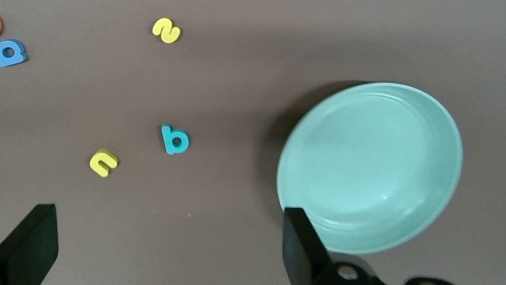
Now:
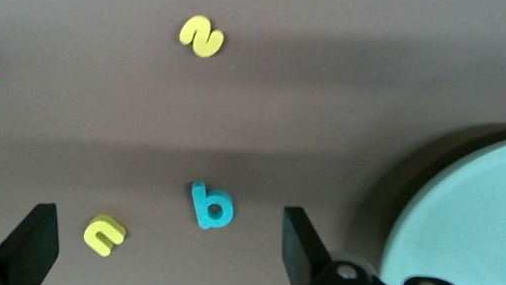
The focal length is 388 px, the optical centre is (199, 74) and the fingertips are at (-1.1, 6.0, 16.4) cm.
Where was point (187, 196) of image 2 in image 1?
[158, 133]
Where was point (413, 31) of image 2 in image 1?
[297, 24]
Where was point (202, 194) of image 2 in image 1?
[167, 131]
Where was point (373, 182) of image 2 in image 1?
[275, 119]
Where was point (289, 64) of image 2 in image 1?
[221, 46]
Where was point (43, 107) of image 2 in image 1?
[61, 78]
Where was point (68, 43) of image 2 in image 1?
[78, 35]
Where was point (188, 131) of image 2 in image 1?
[157, 90]
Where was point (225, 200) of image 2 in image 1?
[183, 134]
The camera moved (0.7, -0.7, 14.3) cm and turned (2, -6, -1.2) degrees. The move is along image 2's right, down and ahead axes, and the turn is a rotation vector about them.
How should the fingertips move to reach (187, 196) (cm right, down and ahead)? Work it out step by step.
Match in image 1: (158, 133)
Lens distortion: small
With the camera's turn undone = (158, 133) rotated by (-2, 6, 1.2) degrees = (197, 146)
Parallax in y = 146 - 196 = -50 px
Pixels from centre = 146 - 74 = 72 px
Depth = (focal length × move down - pixels from centre × move ahead) / parallax = (388 × (-0.7) - 72 × 14.3) / (-50) = (-271.6 - 1029.6) / (-50) = -1301.2 / (-50) = 26.0 cm
Right of the camera = (x - centre x) × depth / focal length = (187 - 199) × 26.0 / 388 = -0.8 cm
Down from the camera = (y - centre y) × depth / focal length = (196 - 74) × 26.0 / 388 = 8.2 cm
Offset = (right, down, depth) - fingertips = (-0.8, 8.2, 26.0) - (-1.1, 6.0, 16.4) = (0.3, 2.2, 9.6) cm
Between the fingers? no
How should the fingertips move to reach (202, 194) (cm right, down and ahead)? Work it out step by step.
Match in image 1: (167, 131)
Lens distortion: small
With the camera's turn undone = (167, 131) rotated by (-2, 6, 1.2) degrees = (206, 144)
Parallax in y = 144 - 194 = -50 px
Pixels from centre = 144 - 74 = 70 px
Depth = (focal length × move down - pixels from centre × move ahead) / parallax = (388 × (-0.7) - 70 × 14.3) / (-50) = (-271.6 - 1001) / (-50) = -1272.6 / (-50) = 25.5 cm
Right of the camera = (x - centre x) × depth / focal length = (202 - 199) × 25.5 / 388 = 0.2 cm
Down from the camera = (y - centre y) × depth / focal length = (194 - 74) × 25.5 / 388 = 7.9 cm
Offset = (right, down, depth) - fingertips = (0.2, 7.9, 25.5) - (-1.1, 6.0, 16.4) = (1.3, 1.9, 9.1) cm
Between the fingers? no
